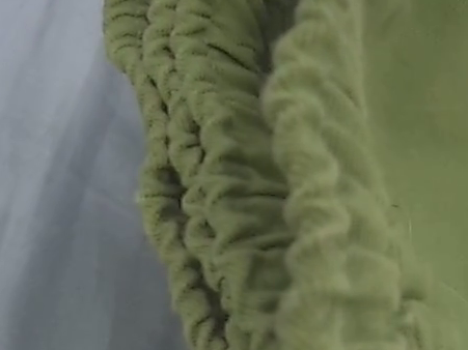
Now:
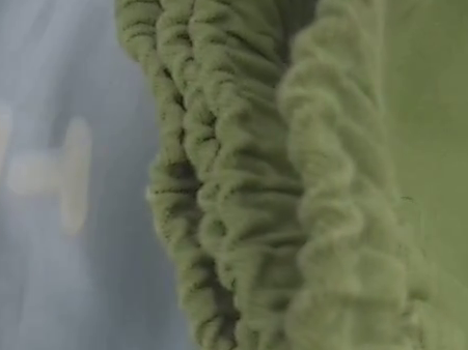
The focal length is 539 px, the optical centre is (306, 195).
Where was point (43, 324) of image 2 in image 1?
out of view
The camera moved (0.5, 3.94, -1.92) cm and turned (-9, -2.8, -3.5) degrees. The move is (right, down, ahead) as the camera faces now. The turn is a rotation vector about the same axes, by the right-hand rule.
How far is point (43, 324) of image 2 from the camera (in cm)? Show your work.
Match in image 1: out of view, so can't triangulate
Depth by eye ≈ 12.1 cm
